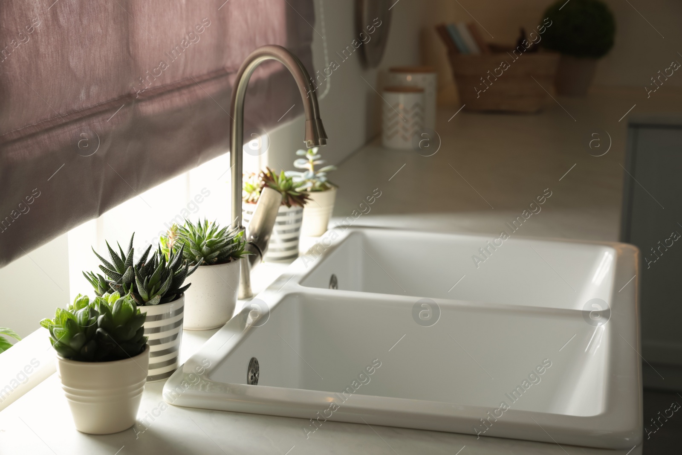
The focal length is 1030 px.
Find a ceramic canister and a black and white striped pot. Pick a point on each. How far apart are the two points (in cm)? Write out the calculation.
Ceramic canister: pixel (402, 116), depth ≈ 213.4 cm
Black and white striped pot: pixel (163, 337), depth ≈ 109.9 cm
Offset in the image plane ≈ 46.7 cm
Depth offset = 213.4 − 109.9 = 103.5 cm
Straight-line distance = √(offset in the image plane² + depth offset²) = √(46.7² + 103.5²) = 113.5 cm
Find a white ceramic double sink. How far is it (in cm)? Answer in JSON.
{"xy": [436, 341], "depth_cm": 124.9}
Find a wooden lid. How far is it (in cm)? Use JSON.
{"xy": [412, 69], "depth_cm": 226.6}
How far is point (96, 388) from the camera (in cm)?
100.5
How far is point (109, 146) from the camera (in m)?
1.143
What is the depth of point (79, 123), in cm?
110.4
